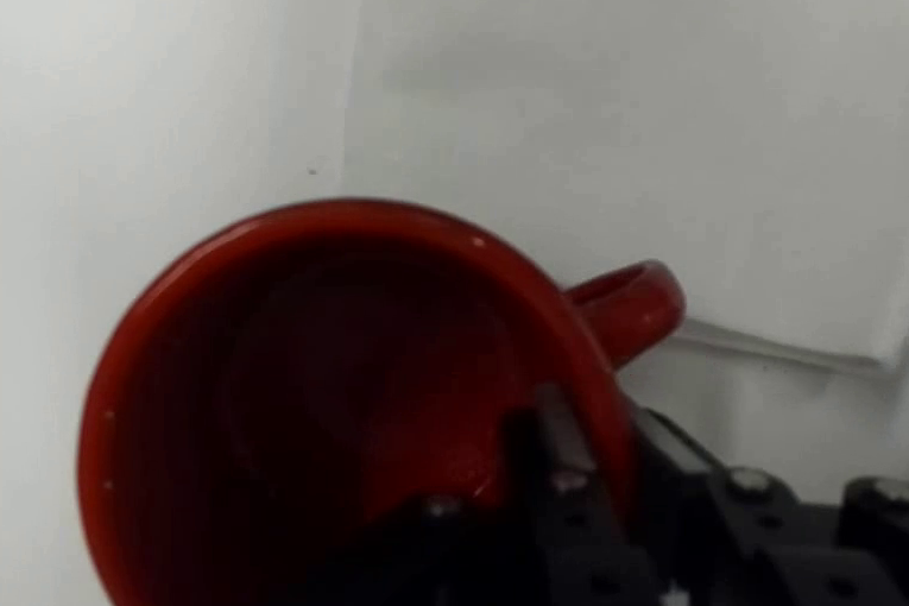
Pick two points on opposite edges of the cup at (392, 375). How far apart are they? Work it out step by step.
Physical size ≈ 12.7 cm
Edge pixels: (76, 485), (672, 279)
Apparent size = sqrt((672 - 76)^2 + (485 - 279)^2) = 631 px
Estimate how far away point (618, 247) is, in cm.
22.5
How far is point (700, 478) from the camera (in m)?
0.129
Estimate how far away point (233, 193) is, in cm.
24.5
